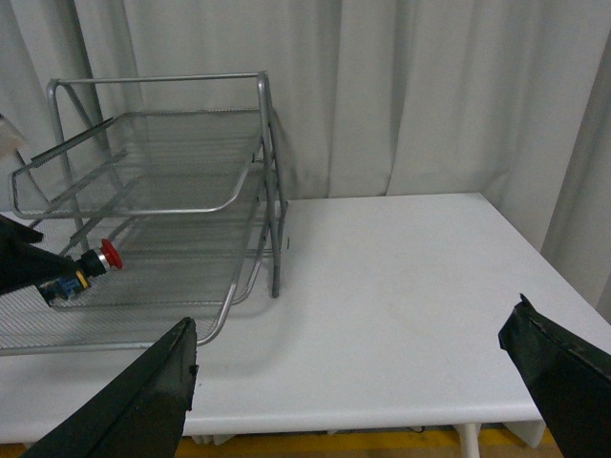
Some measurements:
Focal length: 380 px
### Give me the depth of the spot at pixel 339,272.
55.7 centimetres

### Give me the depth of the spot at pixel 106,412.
6.7 centimetres

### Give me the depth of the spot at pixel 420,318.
47.2 centimetres

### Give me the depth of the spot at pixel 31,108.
65.8 centimetres

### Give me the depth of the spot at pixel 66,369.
42.7 centimetres

